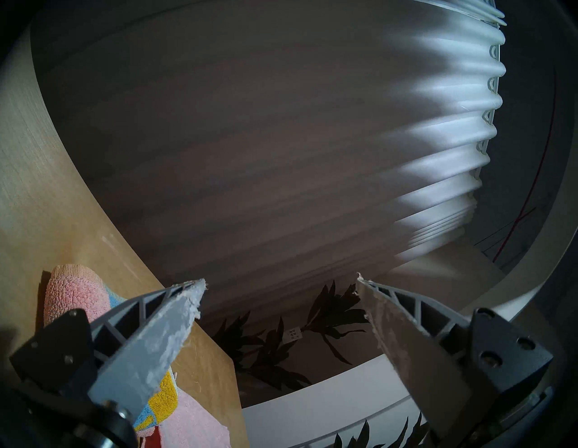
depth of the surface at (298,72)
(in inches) 30.5 in
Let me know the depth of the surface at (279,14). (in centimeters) 63.2 cm
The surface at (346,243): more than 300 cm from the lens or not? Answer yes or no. No
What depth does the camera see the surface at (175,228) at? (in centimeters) 97.8 cm
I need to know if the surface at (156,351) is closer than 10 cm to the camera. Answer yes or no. Yes
